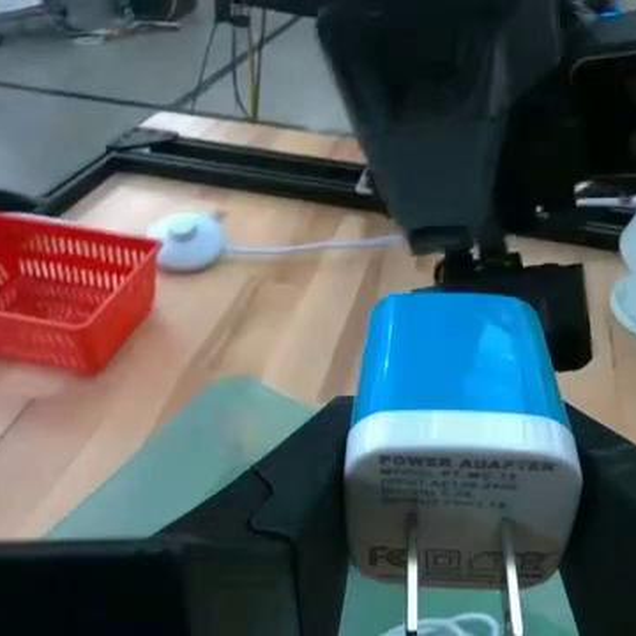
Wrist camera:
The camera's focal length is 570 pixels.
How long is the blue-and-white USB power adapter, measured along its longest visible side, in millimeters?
about 44 millimetres
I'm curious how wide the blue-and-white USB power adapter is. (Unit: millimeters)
about 28 millimetres
